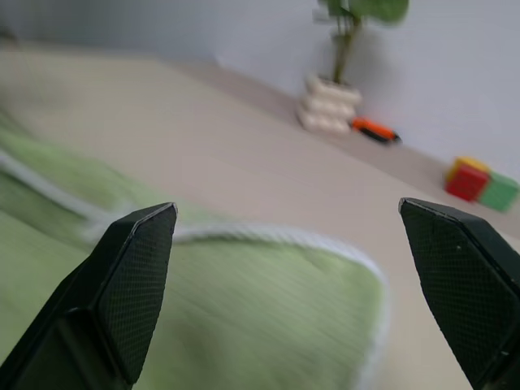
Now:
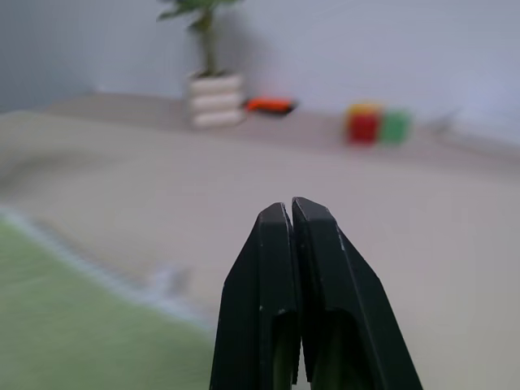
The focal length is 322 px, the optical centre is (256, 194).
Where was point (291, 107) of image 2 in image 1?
[395, 139]
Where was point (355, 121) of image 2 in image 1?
[460, 173]
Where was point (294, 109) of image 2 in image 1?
[397, 141]
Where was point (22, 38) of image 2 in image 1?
out of view
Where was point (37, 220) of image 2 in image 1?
[169, 154]
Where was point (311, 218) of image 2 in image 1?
on the gripper
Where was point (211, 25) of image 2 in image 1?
[353, 39]
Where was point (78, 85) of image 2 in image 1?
[204, 53]
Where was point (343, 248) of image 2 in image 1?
on the gripper
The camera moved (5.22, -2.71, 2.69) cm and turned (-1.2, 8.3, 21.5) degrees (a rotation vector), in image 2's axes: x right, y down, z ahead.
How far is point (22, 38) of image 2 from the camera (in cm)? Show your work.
In image 1: out of view, so can't triangulate
Estimated depth ≈ 81.0 cm
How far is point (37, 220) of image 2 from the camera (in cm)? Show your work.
In image 1: (169, 154)
Lens distortion: small
With the camera's turn undone = (169, 154) rotated by (1.2, -8.3, -21.5) degrees = (107, 191)
Disparity in x = 107 - 37 = 70 px
Pixels from centre = 107 - 256 = -149 px
Depth = (focal length × move right - pixels from centre × move ahead) / disparity = (322 × 5.22 - (-149) × 2.69) / 70 = (1680.84 - (-400.81)) / 70 = 2081.65 / 70 = 29.7 cm
